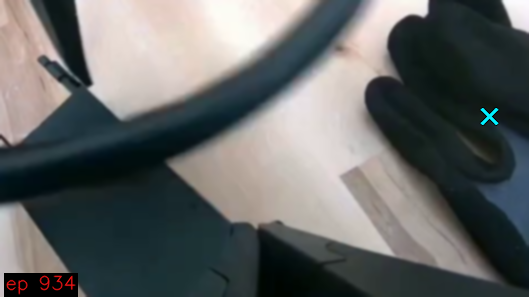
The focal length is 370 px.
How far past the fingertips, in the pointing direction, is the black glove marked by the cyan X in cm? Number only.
4.0

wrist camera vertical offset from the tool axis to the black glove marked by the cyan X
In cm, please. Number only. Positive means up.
2.9

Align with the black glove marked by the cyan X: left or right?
right

